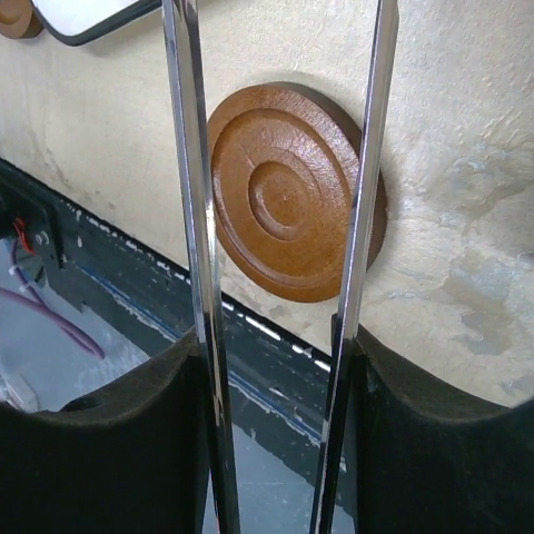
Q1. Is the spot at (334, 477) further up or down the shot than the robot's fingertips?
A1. down

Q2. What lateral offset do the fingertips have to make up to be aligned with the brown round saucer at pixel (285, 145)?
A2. right 0.3cm

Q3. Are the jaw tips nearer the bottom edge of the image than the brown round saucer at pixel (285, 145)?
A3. yes

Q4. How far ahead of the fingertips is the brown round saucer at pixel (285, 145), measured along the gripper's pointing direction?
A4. ~8.9cm

